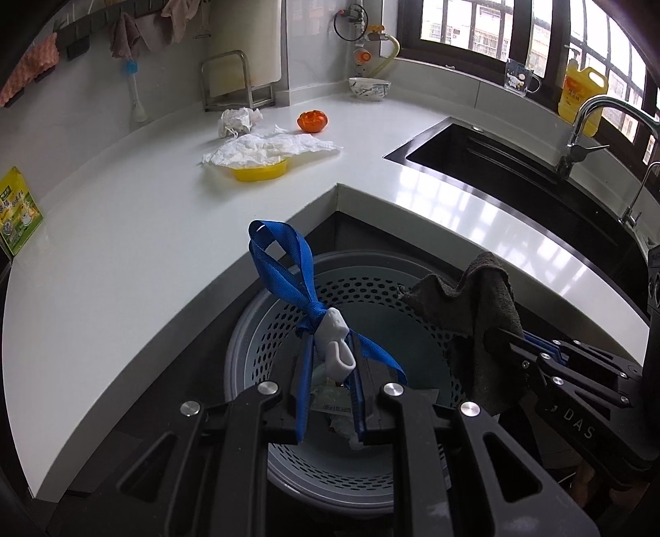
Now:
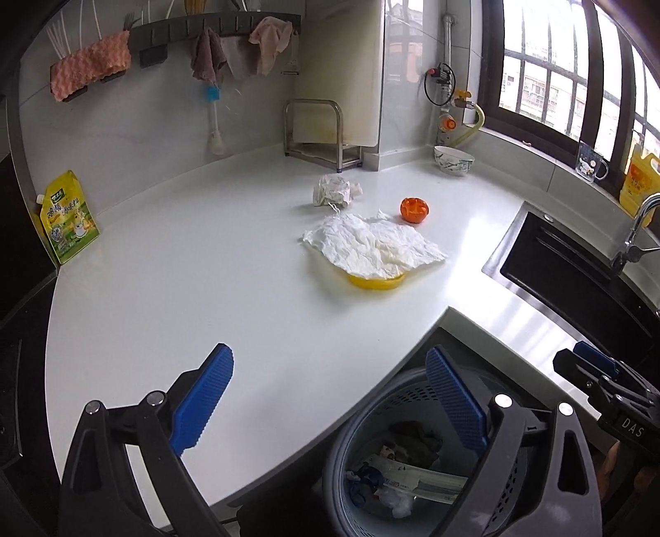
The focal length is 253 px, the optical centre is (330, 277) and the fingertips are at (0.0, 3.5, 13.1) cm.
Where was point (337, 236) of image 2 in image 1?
[228, 148]
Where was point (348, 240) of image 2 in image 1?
[237, 148]
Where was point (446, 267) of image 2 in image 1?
[342, 157]
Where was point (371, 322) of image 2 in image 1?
[250, 204]
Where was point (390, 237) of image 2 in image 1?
[281, 141]
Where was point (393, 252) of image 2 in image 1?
[278, 147]
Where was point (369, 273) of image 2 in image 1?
[247, 162]
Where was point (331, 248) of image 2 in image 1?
[219, 155]
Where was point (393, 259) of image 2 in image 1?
[276, 152]
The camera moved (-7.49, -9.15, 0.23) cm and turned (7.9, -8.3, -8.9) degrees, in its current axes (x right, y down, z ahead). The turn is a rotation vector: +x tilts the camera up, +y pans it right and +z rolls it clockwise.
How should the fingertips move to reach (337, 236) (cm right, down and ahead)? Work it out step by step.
Match in image 1: (228, 148)
Lens distortion: too large to triangulate
Depth by eye ≈ 31.2 cm
Right of the camera = (x − centre x) × depth / focal length = (337 − 330) × 31.2 / 253 = 0.9 cm
Down from the camera = (y − centre y) × depth / focal length = (236 − 277) × 31.2 / 253 = -5.1 cm
From the fingertips = (right, down, depth) − fingertips = (0.9, -5.1, 31.2) − (0.0, 3.5, 13.1) = (0.9, -8.6, 18.1) cm
Between the fingers? no
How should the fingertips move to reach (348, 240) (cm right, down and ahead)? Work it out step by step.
Match in image 1: (237, 148)
Lens distortion: too large to triangulate
Depth by eye ≈ 31.0 cm
Right of the camera = (x − centre x) × depth / focal length = (348 − 330) × 31.0 / 253 = 2.2 cm
Down from the camera = (y − centre y) × depth / focal length = (240 − 277) × 31.0 / 253 = -4.5 cm
From the fingertips = (right, down, depth) − fingertips = (2.2, -4.5, 31.0) − (0.0, 3.5, 13.1) = (2.2, -8.0, 17.9) cm
Between the fingers? no
